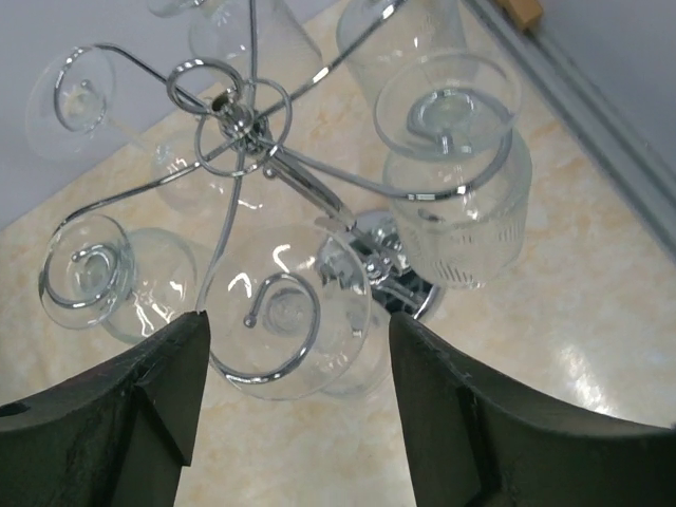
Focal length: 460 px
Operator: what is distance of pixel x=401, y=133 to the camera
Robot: 18.5 cm
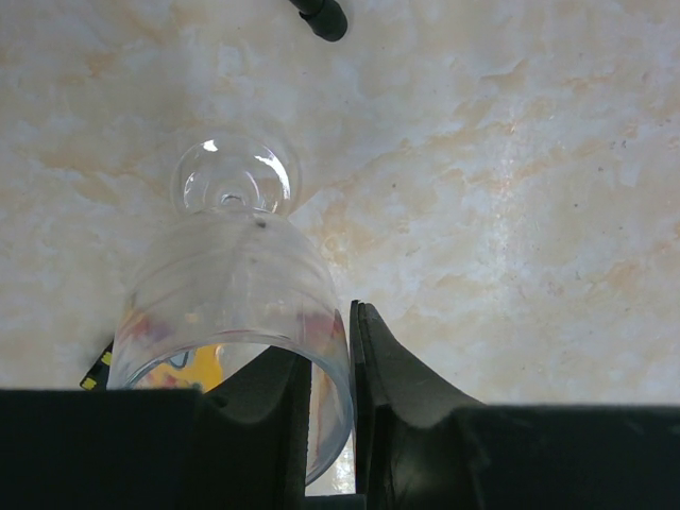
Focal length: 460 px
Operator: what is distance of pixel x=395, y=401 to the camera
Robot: 7.7 cm
